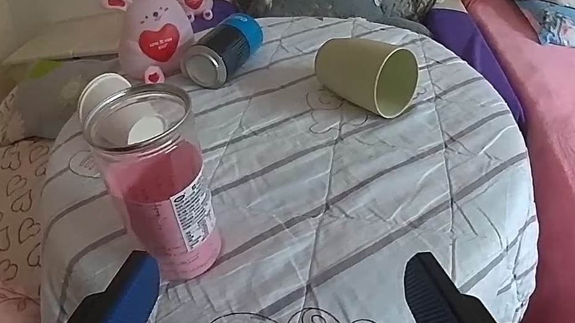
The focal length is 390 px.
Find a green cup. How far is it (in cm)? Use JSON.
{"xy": [367, 76], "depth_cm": 37.4}
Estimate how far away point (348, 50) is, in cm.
40.2
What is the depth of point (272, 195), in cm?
33.4
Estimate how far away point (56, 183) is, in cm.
37.0
